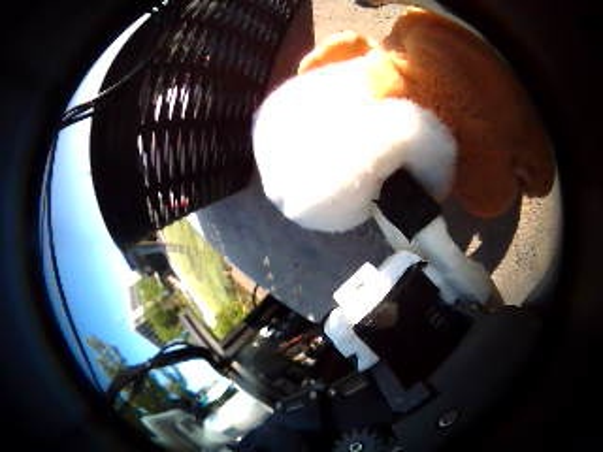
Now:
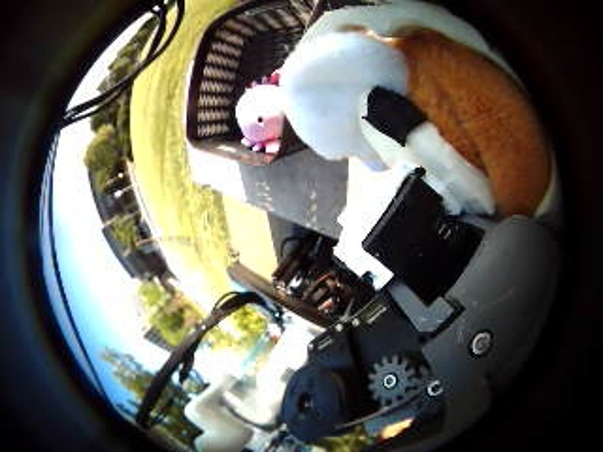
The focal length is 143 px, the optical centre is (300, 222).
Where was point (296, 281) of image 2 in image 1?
[267, 331]
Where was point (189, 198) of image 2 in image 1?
hidden
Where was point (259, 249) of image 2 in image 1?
hidden
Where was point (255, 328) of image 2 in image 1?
hidden
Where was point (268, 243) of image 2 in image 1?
hidden
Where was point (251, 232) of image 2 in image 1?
hidden
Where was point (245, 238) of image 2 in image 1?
hidden
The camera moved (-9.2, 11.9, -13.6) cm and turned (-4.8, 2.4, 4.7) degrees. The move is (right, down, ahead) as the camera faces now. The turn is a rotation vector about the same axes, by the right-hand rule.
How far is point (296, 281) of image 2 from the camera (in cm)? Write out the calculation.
In image 1: (267, 331)
Lens distortion: too large to triangulate
Depth ≈ 61.6 cm
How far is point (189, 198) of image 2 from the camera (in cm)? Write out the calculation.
In image 1: hidden, so can't triangulate
Depth ≈ 197.6 cm
